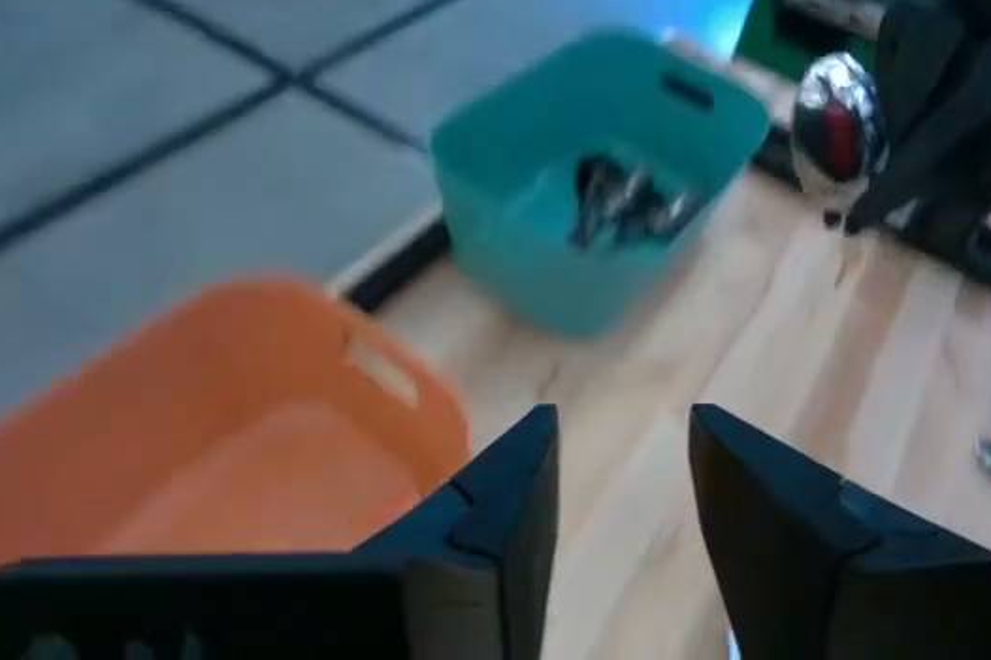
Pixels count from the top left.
the orange bin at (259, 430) camera range = 401 millimetres
TCP lateral offset to the orange bin = Left 216 millimetres
